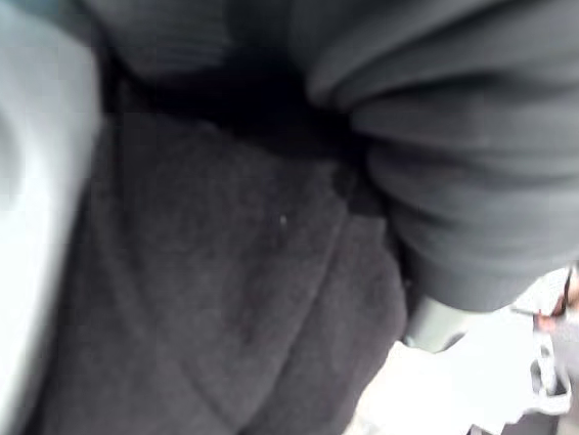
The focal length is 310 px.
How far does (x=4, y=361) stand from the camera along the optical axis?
0.082 m

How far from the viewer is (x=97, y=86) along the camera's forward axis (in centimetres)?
9.3

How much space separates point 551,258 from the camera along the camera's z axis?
0.301 ft

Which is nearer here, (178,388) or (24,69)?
(178,388)

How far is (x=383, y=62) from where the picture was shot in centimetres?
6.9

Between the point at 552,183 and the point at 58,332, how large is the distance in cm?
12.7

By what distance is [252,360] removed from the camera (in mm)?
74

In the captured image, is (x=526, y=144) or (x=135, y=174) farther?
(x=135, y=174)

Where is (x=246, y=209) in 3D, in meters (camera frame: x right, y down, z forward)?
(-0.012, -0.002, 0.083)

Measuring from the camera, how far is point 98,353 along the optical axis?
0.075 metres

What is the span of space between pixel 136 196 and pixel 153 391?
0.050m

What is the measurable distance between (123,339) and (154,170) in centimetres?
4.4

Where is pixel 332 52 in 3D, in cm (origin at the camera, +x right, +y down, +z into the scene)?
(1.0, -3.6, 7.1)

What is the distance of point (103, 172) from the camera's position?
0.088 m

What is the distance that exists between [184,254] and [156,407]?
3.6cm

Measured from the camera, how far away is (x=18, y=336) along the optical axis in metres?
0.079

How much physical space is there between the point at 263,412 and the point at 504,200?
0.079 m

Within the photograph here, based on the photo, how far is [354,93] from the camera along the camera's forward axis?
77 millimetres

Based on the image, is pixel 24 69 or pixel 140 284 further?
pixel 24 69

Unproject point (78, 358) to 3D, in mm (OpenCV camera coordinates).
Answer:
(-52, 35, 75)

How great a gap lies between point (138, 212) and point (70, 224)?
0.060 ft
